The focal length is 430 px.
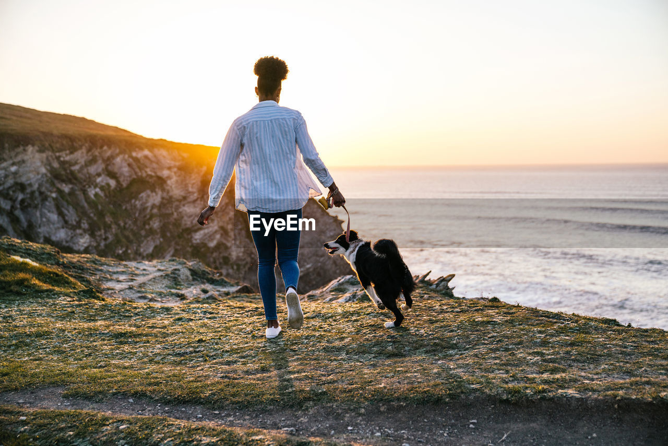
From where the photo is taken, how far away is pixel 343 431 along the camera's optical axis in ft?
9.82

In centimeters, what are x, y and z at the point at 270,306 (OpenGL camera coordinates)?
(-76, -100, -507)

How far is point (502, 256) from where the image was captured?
28328mm

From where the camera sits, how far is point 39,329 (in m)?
5.77

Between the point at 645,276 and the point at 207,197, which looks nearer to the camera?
the point at 645,276

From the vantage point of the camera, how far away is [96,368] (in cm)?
439

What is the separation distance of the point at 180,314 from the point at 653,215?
184ft

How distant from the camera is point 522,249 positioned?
31.3 meters

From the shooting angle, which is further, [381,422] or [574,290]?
[574,290]

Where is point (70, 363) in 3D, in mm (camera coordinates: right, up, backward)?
(-2812, -1502, -4547)

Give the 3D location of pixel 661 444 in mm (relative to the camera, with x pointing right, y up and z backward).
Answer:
(2138, -1443, -2779)

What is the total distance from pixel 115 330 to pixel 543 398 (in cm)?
535

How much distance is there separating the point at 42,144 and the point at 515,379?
35.9 metres

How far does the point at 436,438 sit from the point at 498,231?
42214 millimetres

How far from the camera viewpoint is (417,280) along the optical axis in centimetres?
839

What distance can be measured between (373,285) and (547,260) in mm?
24910

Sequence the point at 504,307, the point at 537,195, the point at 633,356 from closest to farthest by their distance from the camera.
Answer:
the point at 633,356 → the point at 504,307 → the point at 537,195

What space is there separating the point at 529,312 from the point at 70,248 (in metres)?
29.4

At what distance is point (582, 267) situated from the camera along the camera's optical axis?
79.3 ft

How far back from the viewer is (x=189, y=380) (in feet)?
12.8

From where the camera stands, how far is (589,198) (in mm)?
68500

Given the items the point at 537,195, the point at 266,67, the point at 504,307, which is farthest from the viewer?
the point at 537,195

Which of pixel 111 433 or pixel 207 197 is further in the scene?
pixel 207 197
